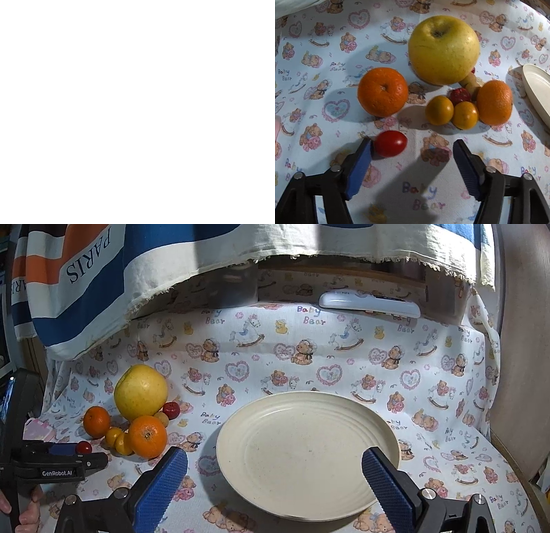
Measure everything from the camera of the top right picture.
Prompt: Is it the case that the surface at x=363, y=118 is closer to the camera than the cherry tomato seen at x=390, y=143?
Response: no

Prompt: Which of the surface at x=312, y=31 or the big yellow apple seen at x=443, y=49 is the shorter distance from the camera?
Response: big yellow apple seen at x=443, y=49

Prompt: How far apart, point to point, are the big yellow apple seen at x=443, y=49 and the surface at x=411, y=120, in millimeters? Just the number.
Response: 78

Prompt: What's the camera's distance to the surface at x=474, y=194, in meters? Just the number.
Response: 0.065

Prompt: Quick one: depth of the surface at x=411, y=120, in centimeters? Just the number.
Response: 14.6

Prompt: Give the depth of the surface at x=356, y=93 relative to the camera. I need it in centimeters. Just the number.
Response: 16.2

